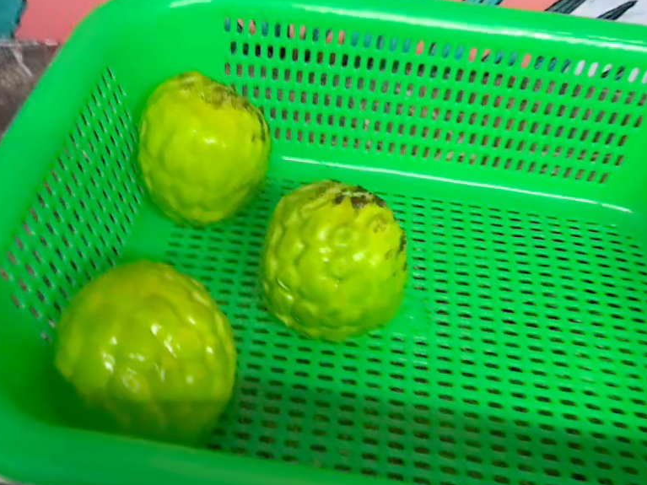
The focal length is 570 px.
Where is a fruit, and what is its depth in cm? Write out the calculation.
Location: (142, 332)
Opposite edges: (72, 299), (229, 399)
Size in pixels = √((229 − 72)² + (399 − 299)²) = 186 px
Real size ≈ 7.1 cm
Depth = focal length × real size / size in pixels = 570 × 7.1 / 186 = 21.8 cm
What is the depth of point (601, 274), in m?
0.323
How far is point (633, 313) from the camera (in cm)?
30.7
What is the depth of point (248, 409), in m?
0.264
